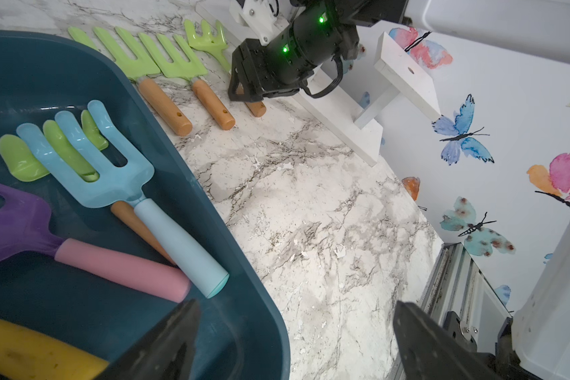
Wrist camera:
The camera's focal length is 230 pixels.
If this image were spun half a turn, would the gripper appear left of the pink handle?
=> Yes.
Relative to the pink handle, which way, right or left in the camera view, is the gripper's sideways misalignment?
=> Right.
